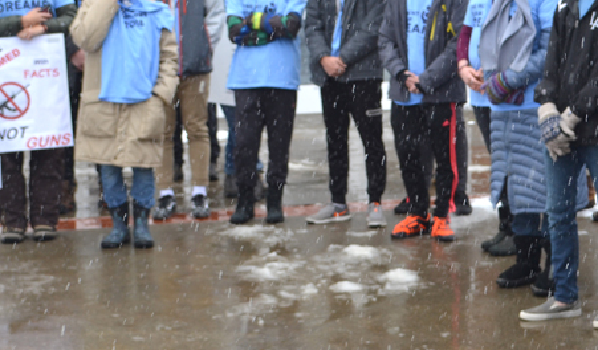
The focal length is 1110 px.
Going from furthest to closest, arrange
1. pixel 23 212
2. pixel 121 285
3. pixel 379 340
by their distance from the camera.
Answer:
pixel 23 212
pixel 121 285
pixel 379 340

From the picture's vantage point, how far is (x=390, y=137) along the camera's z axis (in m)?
11.5

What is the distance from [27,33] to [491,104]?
10.6 ft

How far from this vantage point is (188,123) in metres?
8.55

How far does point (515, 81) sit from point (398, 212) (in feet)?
7.56

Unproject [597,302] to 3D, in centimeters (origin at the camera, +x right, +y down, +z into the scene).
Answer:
(157, 67, 575)

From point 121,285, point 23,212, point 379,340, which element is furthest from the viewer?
point 23,212

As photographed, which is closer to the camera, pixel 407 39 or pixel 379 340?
pixel 379 340

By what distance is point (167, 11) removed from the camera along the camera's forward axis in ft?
24.4

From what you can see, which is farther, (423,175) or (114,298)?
(423,175)

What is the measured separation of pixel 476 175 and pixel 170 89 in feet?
10.1

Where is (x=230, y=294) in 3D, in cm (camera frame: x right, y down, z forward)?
(-38, 66, 621)

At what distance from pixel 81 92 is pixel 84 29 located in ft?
2.55

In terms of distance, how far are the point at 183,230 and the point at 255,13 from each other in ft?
5.20

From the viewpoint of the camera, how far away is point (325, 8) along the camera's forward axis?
7.77m

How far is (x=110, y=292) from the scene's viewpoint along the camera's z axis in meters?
6.36

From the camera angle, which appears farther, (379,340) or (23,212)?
(23,212)

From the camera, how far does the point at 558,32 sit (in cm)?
534

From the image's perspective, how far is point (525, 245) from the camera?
607 cm

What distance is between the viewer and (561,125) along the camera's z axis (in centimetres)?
517

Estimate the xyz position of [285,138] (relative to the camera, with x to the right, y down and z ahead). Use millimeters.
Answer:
(-92, -257, 7830)

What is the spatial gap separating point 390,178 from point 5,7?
3.52 m

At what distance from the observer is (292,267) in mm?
6723
